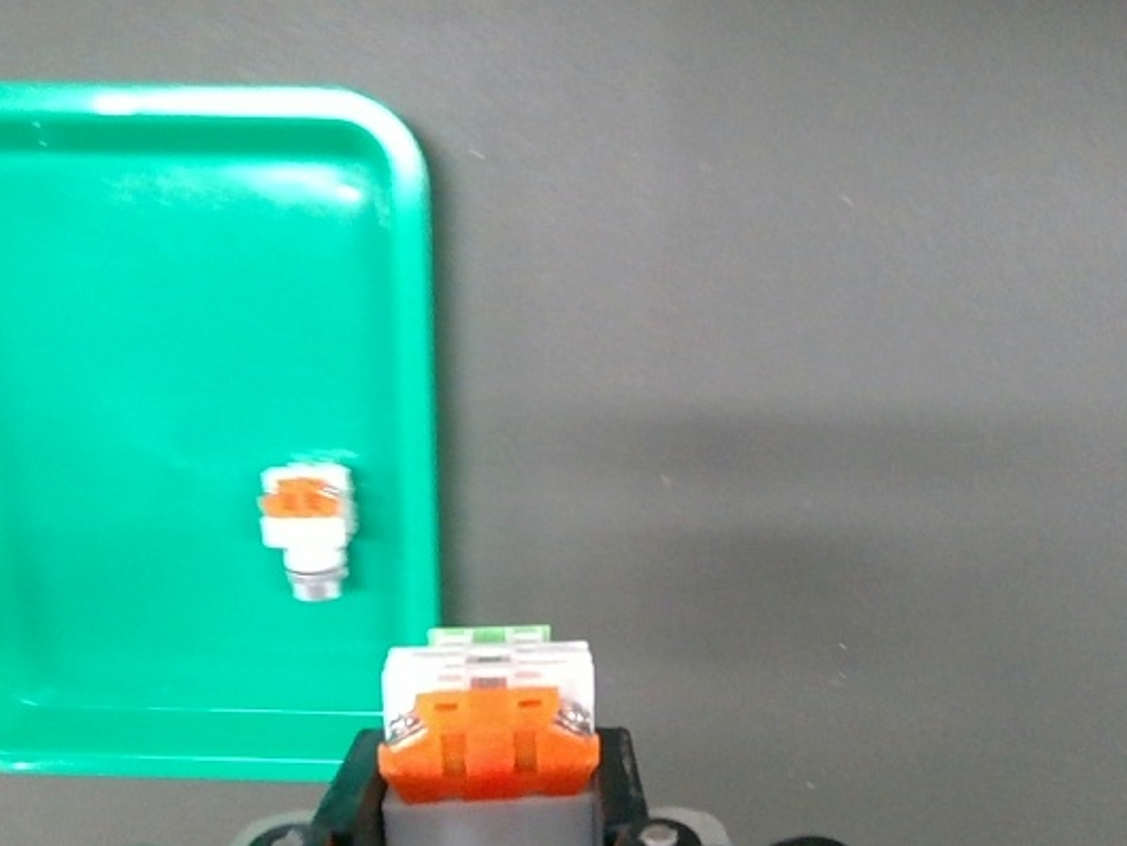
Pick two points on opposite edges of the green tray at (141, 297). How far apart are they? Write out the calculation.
Physical size ≈ 33.2 cm
Edge pixels: (149, 88), (149, 774)
Size in pixels = 774 − 88 = 686 px
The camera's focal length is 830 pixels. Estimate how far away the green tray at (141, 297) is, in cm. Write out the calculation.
Depth = focal length × physical size / size in pixels = 830 × 33.2 / 686 = 40.2 cm
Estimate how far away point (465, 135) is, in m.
0.364
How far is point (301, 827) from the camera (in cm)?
12.0
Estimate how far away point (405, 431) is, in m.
0.376
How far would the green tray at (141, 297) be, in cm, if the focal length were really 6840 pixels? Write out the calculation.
Depth = focal length × physical size / size in pixels = 6840 × 33.2 / 686 = 331.0 cm
